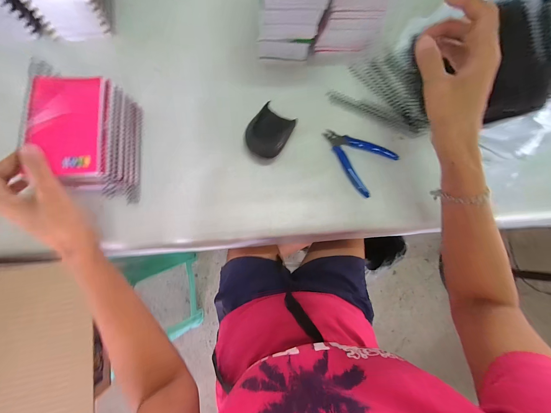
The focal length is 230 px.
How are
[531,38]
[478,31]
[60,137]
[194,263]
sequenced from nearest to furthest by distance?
[478,31]
[60,137]
[531,38]
[194,263]

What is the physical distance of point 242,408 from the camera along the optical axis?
22.5 cm

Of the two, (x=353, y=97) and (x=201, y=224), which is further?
(x=353, y=97)

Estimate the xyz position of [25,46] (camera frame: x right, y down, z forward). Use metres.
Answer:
(-0.393, -0.252, 0.367)

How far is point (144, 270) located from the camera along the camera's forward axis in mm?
748

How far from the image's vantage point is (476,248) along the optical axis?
0.283 meters

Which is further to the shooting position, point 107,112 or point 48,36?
point 48,36

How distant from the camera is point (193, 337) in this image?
3.322 feet

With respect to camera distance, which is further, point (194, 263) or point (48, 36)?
point (194, 263)

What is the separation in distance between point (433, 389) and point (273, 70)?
1.504 feet

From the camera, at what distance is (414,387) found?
0.224m

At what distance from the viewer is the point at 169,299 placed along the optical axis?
3.425 feet

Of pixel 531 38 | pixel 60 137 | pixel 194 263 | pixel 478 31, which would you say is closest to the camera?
pixel 478 31

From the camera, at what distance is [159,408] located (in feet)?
0.874

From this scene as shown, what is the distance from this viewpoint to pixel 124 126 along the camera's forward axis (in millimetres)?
325

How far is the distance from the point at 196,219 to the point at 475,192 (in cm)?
35.1

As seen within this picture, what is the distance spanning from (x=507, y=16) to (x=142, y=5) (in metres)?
0.603

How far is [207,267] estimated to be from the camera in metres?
1.091

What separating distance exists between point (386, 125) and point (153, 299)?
1.093m

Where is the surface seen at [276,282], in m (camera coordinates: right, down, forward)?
(0.001, 0.162, 0.497)

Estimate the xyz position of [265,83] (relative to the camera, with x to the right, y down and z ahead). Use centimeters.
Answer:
(-1.6, -20.2, 38.5)

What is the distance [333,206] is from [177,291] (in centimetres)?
96.1

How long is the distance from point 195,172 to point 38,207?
0.177 metres
